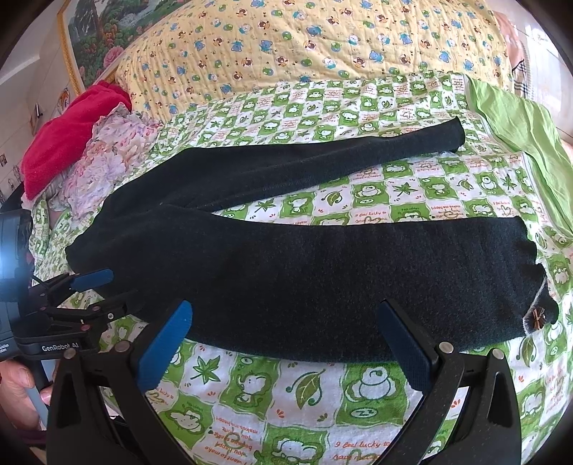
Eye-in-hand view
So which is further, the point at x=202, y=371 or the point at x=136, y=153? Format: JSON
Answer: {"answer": "point at x=136, y=153"}
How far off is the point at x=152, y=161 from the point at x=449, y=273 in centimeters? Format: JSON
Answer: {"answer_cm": 64}
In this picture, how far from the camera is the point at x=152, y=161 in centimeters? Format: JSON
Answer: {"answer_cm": 49}
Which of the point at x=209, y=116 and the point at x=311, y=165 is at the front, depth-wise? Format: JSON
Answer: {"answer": "point at x=311, y=165"}
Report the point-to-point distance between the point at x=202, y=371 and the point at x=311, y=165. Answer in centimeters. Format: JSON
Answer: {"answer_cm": 25}
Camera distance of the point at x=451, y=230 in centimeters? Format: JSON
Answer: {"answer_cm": 14}
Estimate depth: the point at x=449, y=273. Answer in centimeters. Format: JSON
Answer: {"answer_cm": 12}
